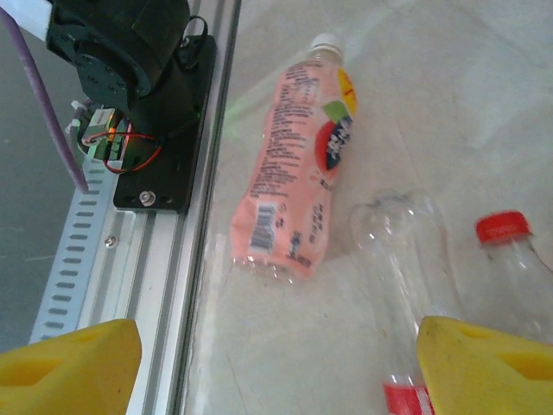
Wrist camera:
- If someone blew on the red cap at (503, 226) from the side facing away from the middle of the photo, which way would it drift in the image, right or left?
Options: right | left
- left
- As the wrist camera sees it, which direction, left or right, brings the gripper toward contact with the red cap at (503, 226)?
Options: left | right
- right
